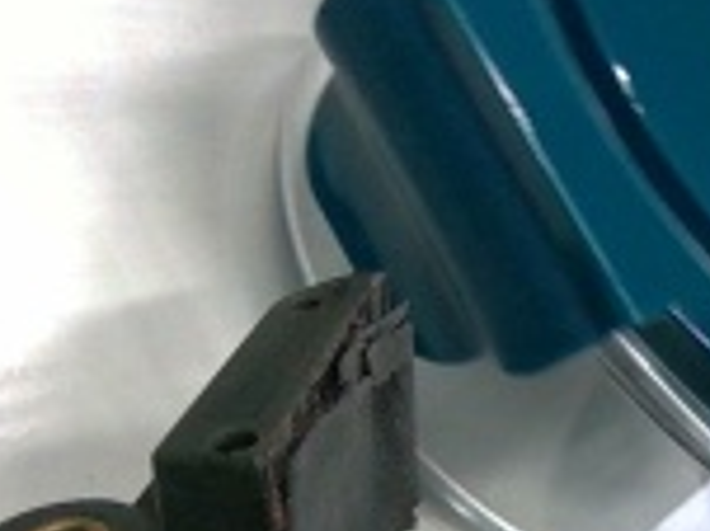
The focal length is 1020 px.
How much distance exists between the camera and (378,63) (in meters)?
0.118

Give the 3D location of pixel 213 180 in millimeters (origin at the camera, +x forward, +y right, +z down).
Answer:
(174, -22, -13)

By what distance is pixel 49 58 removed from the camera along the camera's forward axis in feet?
0.552

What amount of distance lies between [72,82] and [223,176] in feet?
0.084

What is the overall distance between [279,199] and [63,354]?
1.98 inches

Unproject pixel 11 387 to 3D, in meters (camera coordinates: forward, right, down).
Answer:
(0.137, -0.041, 0.015)

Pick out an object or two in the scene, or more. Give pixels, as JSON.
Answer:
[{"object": "bowl", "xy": [590, 462]}]

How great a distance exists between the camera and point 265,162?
18.3 cm

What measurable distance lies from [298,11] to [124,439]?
0.102 meters

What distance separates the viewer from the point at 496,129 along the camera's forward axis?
0.364 feet

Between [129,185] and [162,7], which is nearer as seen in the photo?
[129,185]

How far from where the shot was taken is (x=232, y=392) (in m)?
0.080

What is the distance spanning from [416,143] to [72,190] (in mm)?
62

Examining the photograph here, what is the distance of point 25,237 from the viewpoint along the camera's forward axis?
0.149 m

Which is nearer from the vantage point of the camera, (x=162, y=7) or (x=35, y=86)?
(x=35, y=86)

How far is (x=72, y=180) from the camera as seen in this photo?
0.159 m

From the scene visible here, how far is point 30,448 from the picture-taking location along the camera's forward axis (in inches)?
5.26
